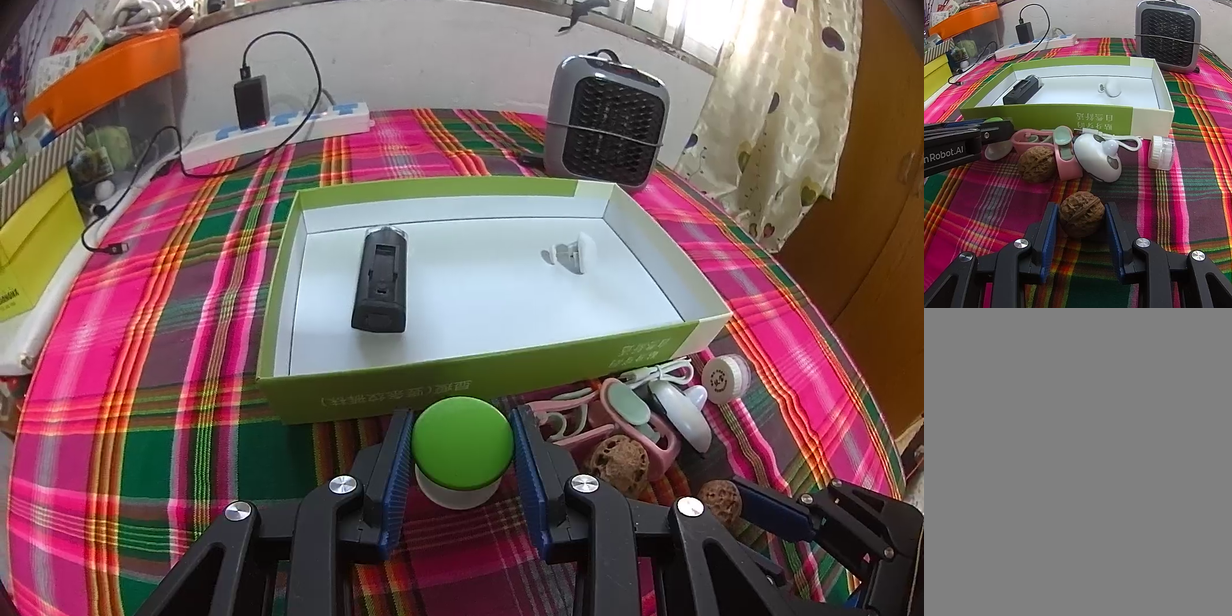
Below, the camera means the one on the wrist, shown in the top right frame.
Exceeds 6 centimetres in width: the walnut at pixel x=1081, y=213? True or false?

false

